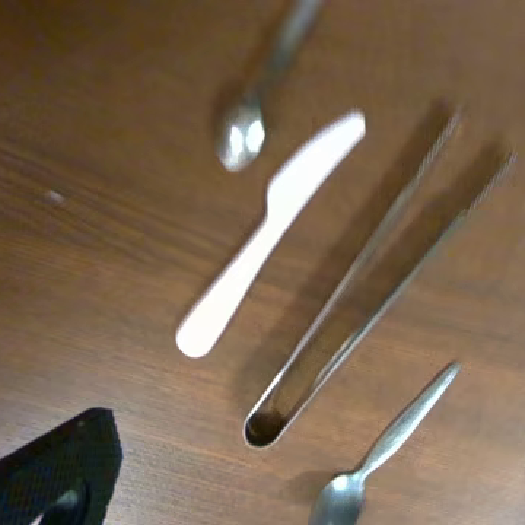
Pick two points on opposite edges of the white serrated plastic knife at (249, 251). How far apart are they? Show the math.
True size ≈ 17.7 cm
Endpoints: (180, 349), (348, 114)
Size in the image = √((348 - 180)² + (349 - 114)²) = 289 px
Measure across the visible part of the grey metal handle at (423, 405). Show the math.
True size ≈ 8.9 cm
Endpoints: (358, 474), (460, 366)
Size in the image = √((460 - 358)² + (474 - 366)²) = 149 px
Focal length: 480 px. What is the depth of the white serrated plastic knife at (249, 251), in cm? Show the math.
Depth = focal length · true size / size in the image = 480 · 17.7 / 289 = 29.4 cm
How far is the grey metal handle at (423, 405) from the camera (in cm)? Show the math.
Depth = focal length · true size / size in the image = 480 · 8.9 / 149 = 28.7 cm
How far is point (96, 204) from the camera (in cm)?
29.5
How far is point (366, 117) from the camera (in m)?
0.293
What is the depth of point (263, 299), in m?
0.289
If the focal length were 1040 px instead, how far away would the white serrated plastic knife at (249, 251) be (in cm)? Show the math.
Depth = focal length · true size / size in the image = 1040 · 17.7 / 289 = 63.7 cm
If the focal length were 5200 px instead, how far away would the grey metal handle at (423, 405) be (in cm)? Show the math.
Depth = focal length · true size / size in the image = 5200 · 8.9 / 149 = 310.6 cm
